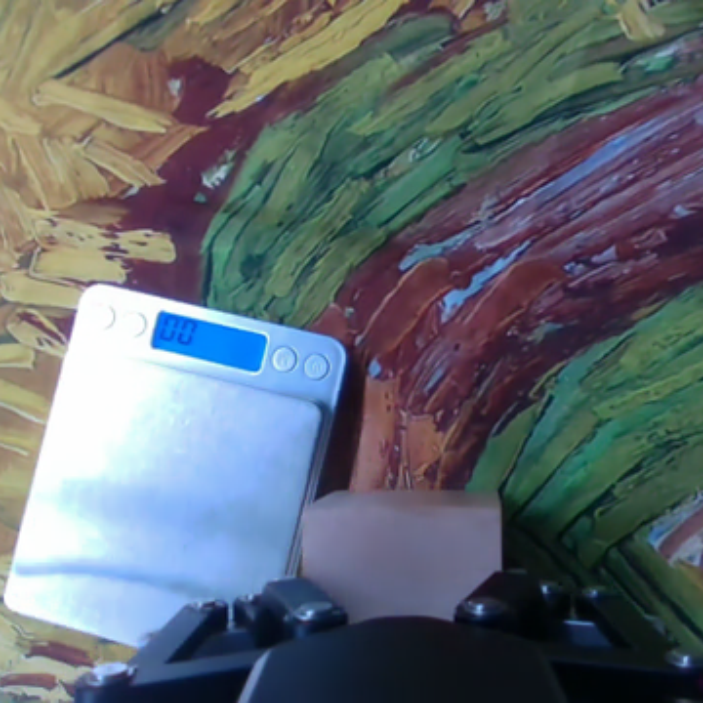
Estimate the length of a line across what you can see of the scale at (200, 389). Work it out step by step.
True span ~ 12.2 cm
Opposite edges: (134, 645), (217, 313)
Span in pixels = sqrt((217 - 134)**2 + (645 - 313)**2) = 342 px
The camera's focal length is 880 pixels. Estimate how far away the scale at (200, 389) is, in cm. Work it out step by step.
Distance = focal length * true span / span in pixels = 880 * 12.2 / 342 = 31.4 cm
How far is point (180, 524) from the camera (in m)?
0.315
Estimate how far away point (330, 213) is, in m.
0.332
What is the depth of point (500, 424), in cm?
31.6
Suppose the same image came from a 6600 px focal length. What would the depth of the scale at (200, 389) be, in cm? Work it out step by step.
Distance = focal length * true span / span in pixels = 6600 * 12.2 / 342 = 235.4 cm
